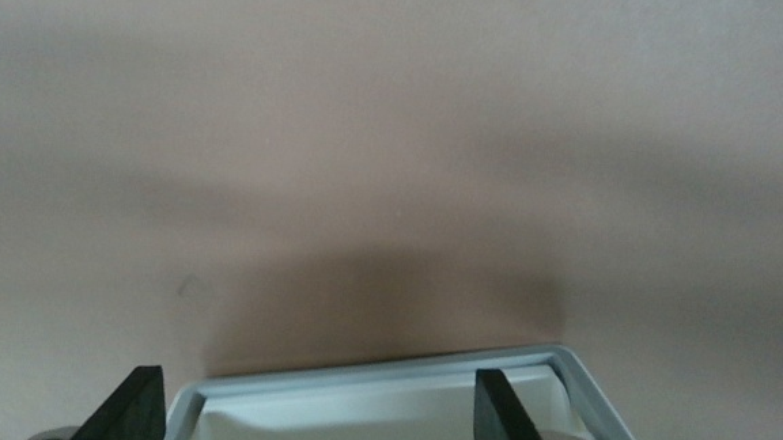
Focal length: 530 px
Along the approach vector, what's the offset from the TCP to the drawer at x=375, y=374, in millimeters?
Around 201mm
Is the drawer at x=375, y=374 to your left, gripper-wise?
No
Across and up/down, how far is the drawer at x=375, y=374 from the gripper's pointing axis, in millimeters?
Right: 27mm and down: 80mm
